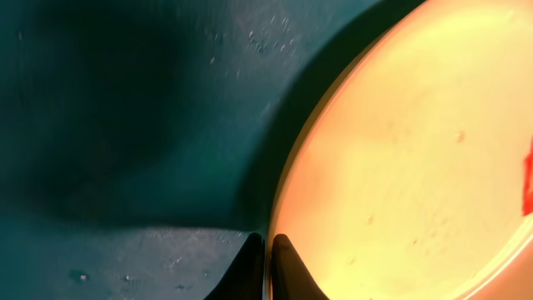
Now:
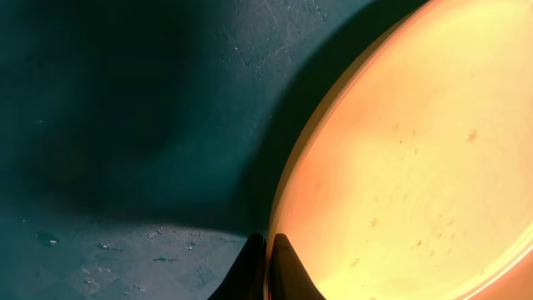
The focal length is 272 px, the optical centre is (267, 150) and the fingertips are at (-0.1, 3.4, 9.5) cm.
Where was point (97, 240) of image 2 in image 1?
[122, 272]
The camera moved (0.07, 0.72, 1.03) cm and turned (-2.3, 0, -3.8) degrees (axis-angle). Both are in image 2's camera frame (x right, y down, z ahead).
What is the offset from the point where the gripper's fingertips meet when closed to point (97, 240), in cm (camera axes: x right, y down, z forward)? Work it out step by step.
In image 1: (122, 272)
Lens distortion: small
With the camera's turn undone = (122, 272) rotated by (2.3, 0, 3.8) degrees = (117, 249)
Disparity in x = 117 - 97 = 20 px
Pixels from centre = 117 - 267 = -150 px
Depth = (focal length * move right - pixels from centre * move ahead) / disparity = (272 * 0.07 - (-150) * 1.03) / 20 = (19.04 - (-154.5)) / 20 = 173.54 / 20 = 8.7 cm
Right of the camera = (x - centre x) * depth / focal length = (97 - 267) * 8.7 / 272 = -5.4 cm
Down from the camera = (y - centre y) * depth / focal length = (240 - 150) * 8.7 / 272 = 2.9 cm
Offset = (right, down, depth) - fingertips = (-5.4, 2.9, 8.7) - (-0.1, 3.4, 9.5) = (-5.3, -0.5, -0.8) cm
Would closing now pinch that exact spot? no
